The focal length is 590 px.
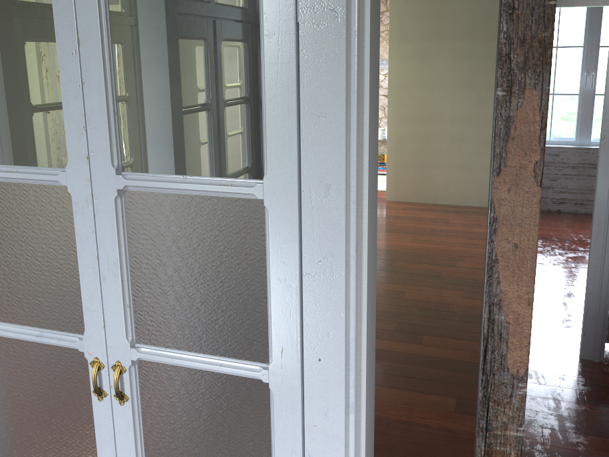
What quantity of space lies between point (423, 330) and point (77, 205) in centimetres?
317

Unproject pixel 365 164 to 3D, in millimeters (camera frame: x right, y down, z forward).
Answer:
(123, -128, 1180)

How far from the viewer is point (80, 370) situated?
157cm

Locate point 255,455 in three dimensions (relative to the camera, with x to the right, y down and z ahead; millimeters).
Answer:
(-116, 542, 1459)

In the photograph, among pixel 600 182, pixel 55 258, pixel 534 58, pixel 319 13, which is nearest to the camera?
pixel 534 58

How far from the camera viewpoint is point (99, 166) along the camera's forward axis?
4.46 ft

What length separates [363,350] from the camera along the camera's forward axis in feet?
4.25

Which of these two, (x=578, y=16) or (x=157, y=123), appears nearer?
(x=157, y=123)

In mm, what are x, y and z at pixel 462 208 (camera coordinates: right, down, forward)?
(1976, -255, 7352)

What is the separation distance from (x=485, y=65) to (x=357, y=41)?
639cm

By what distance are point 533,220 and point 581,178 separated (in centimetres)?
683

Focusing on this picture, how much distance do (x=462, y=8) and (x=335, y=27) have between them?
6.42 m

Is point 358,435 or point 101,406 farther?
point 101,406

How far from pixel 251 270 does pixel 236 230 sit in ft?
0.32

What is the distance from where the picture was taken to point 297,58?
3.78 feet

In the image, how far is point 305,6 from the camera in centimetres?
110

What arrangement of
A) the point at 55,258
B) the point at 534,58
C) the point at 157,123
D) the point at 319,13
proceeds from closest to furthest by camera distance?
the point at 534,58, the point at 319,13, the point at 157,123, the point at 55,258

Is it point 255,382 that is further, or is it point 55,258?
point 55,258

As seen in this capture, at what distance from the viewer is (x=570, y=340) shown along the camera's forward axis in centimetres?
399

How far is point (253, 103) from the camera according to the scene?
3.98 feet

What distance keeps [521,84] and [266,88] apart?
554 millimetres

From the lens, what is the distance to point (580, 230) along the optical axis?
6.36 metres

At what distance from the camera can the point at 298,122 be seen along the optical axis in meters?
1.19
